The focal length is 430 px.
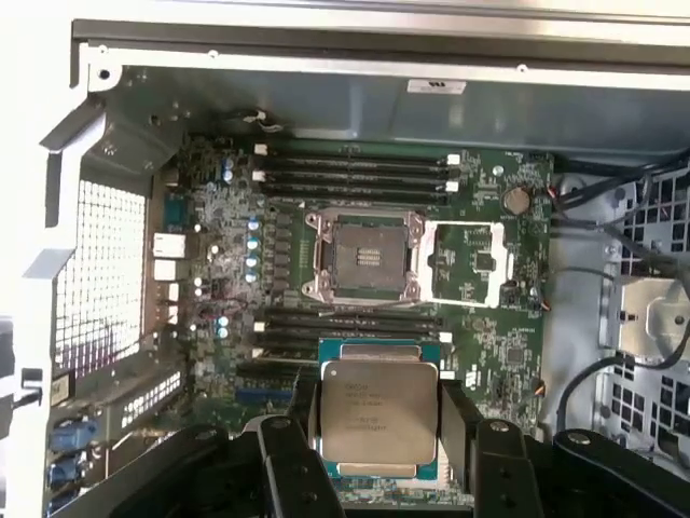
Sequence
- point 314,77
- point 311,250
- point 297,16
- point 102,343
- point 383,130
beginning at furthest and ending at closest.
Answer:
point 311,250 → point 383,130 → point 102,343 → point 314,77 → point 297,16

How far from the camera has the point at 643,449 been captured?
1.005 feet

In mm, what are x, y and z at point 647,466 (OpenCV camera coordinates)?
(67, 45, 93)

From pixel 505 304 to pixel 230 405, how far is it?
0.772 ft

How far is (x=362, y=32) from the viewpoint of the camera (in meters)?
0.188

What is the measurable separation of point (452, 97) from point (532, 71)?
5.6 cm

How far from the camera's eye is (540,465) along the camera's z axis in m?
0.104

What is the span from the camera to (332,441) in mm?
157

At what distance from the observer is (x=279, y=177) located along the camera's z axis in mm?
335

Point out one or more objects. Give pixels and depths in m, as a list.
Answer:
- cpu [377,410]: 0.156 m

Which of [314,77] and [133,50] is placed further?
[314,77]

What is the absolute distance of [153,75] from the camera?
20.5cm

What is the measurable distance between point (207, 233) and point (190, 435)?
0.849 feet

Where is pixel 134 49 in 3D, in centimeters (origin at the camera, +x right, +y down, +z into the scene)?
(-9.6, -9.7, 19.0)

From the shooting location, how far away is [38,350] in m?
0.193

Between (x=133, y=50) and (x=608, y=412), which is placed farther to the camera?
(x=608, y=412)

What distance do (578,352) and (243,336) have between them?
27.9 cm

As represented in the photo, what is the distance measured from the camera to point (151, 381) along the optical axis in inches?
11.31
